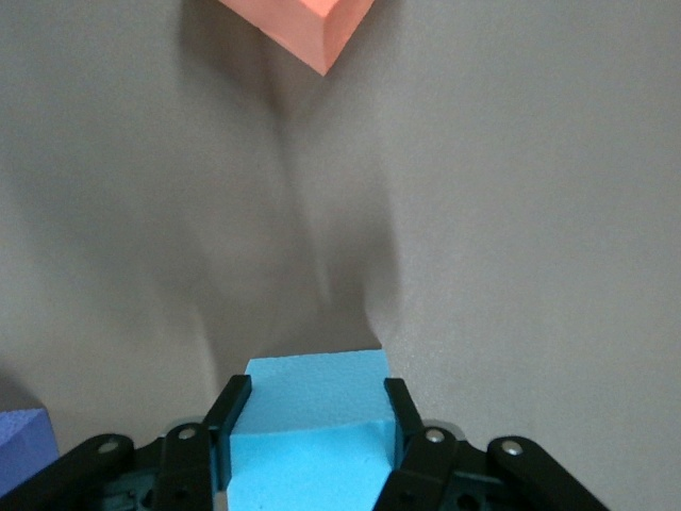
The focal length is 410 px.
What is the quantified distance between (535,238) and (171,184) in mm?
155

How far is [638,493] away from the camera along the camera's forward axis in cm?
21.2

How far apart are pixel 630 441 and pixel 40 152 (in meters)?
0.297

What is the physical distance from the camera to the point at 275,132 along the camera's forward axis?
163mm

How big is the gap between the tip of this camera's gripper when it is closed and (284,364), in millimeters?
25

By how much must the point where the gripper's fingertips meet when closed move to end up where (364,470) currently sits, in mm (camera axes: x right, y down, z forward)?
(17, 5, -32)

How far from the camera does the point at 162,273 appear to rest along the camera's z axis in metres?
0.171

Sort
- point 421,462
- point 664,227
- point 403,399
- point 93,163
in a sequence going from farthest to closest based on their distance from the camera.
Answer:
point 664,227
point 93,163
point 403,399
point 421,462

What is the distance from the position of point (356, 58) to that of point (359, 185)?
0.049 meters

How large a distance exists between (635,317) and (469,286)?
0.274 ft

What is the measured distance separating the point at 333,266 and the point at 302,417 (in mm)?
64

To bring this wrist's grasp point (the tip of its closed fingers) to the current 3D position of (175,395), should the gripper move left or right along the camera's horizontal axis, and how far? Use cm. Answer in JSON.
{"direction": "left", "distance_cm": 6.5}

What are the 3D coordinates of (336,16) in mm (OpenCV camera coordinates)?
(-2, -66, 111)

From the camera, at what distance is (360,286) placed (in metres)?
0.179

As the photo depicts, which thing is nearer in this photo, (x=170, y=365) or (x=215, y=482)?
(x=215, y=482)

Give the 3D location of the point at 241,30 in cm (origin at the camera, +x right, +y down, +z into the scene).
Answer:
(-3.9, -8.7, 15.4)

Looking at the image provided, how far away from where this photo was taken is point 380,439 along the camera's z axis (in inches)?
5.18

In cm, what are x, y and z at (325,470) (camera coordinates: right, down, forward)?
(-0.6, 6.7, 13.0)

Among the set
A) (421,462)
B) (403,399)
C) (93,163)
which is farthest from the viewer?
(93,163)

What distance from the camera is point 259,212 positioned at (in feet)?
0.554

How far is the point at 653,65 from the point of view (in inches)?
6.65

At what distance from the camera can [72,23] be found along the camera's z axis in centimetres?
15.0

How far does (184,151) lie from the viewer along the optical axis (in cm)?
16.2

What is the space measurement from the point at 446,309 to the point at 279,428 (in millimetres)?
91

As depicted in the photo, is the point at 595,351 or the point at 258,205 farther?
the point at 595,351

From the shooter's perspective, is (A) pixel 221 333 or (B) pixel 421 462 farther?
(A) pixel 221 333

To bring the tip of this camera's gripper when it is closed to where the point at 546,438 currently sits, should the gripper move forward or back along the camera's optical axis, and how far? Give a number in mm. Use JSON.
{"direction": "forward", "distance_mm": 37}
